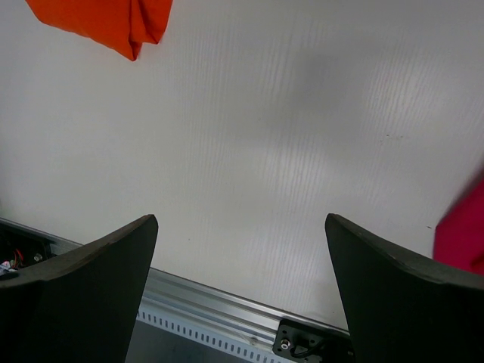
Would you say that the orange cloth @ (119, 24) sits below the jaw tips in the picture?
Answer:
Nope.
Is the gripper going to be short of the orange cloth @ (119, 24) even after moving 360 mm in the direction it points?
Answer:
Nope
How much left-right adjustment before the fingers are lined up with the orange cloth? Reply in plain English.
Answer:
Just about 119 mm left.
